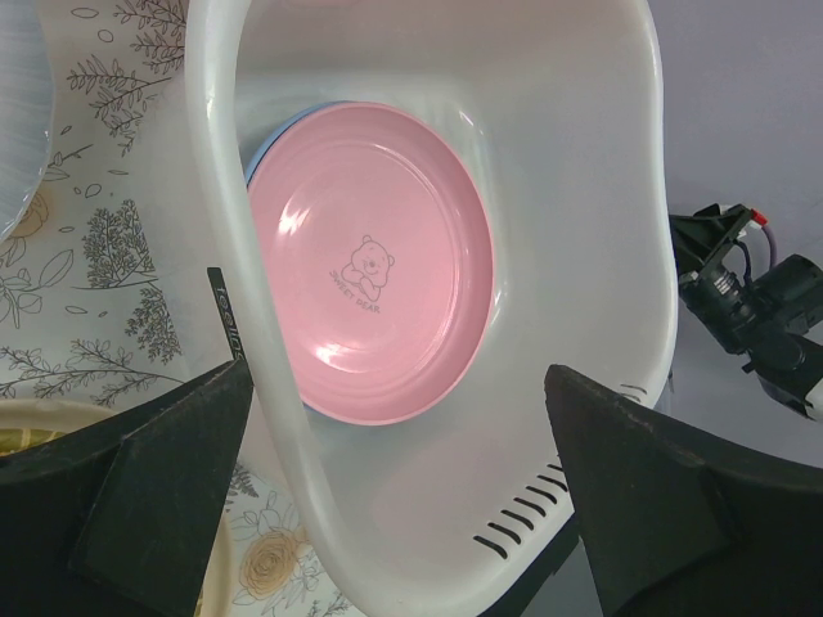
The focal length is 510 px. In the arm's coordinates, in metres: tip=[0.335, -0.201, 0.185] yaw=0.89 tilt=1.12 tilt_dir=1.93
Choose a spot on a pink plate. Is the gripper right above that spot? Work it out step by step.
Pink plate: pixel (369, 217)
Spot straight below the gripper: (172, 348)
Offset right in the image ≈ 0.117 m
Offset up in the image ≈ 0.082 m
Image right, in the arm's axes = (cos(yaw), sin(yaw)) = (cos(0.89), sin(0.89)) = (0.629, 0.777)
Image up, in the arm's axes = (-sin(yaw), cos(yaw)) = (-0.777, 0.629)
Move = offset right * image right + offset up * image up = 0.117 * (0.629, 0.777) + 0.082 * (-0.777, 0.629) = (0.010, 0.142) m
Target = tip + move = (0.335, -0.201) + (0.010, 0.142) = (0.345, -0.059) m
Distance to move = sqrt(0.010^2 + 0.142^2) = 0.142 m
Lined up (within 0.02 m)? 0.142 >= 0.02, so no
